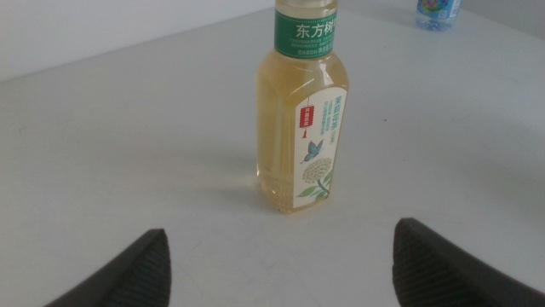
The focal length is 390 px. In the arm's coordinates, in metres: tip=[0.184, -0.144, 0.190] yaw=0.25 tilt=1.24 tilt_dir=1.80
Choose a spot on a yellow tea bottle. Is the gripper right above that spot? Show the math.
Yellow tea bottle: at (301, 79)
Spot straight below the gripper: below the image
Gap right in the image ≈ 0.017 m
Gap up in the image ≈ 0.150 m
Image right, in the arm's axes = (cos(yaw), sin(yaw)) = (cos(0.25), sin(0.25)) = (0.969, 0.247)
Image up, in the arm's axes = (-sin(yaw), cos(yaw)) = (-0.247, 0.969)
Move = gap right × image right + gap up × image up = 0.017 × (0.969, 0.247) + 0.150 × (-0.247, 0.969) = (-0.021, 0.150) m
Target = tip + move = (0.184, -0.144) + (-0.021, 0.150) = (0.163, 0.006) m
Distance to move = √((-0.021)² + 0.150²) = 0.151 m
Lined up (within 0.02 m)? 0.151 ≥ 0.02, so no
